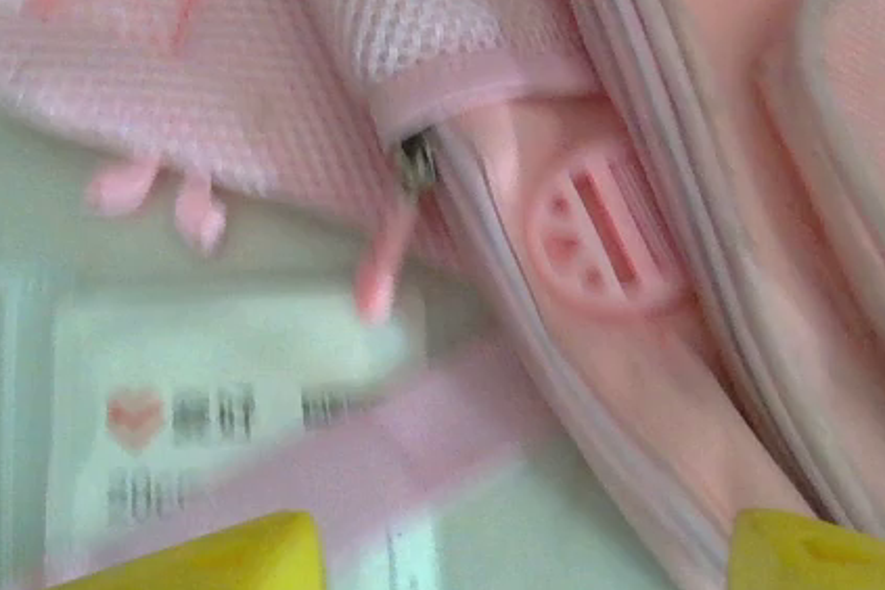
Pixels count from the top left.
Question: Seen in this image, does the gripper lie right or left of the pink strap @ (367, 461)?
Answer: right

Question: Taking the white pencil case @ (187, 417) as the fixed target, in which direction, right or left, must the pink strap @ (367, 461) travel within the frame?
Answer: left

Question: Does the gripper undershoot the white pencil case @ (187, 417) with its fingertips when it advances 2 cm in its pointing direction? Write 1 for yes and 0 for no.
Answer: 1

